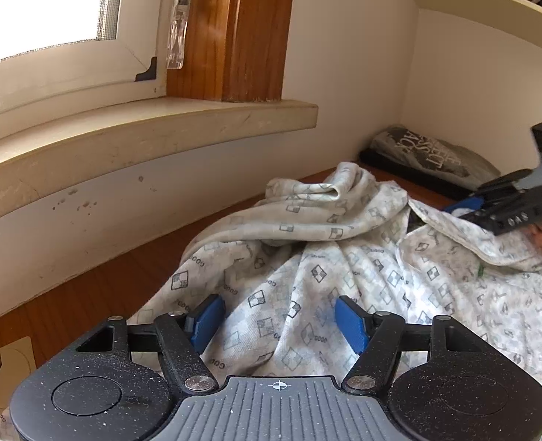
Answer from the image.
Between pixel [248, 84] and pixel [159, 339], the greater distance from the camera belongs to pixel [248, 84].
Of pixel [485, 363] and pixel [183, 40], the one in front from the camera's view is pixel [485, 363].
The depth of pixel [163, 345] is 3.0 inches.
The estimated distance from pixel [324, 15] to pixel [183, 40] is 7.9 inches.
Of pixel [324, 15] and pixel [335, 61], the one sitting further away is pixel [335, 61].
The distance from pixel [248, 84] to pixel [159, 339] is 9.4 inches.
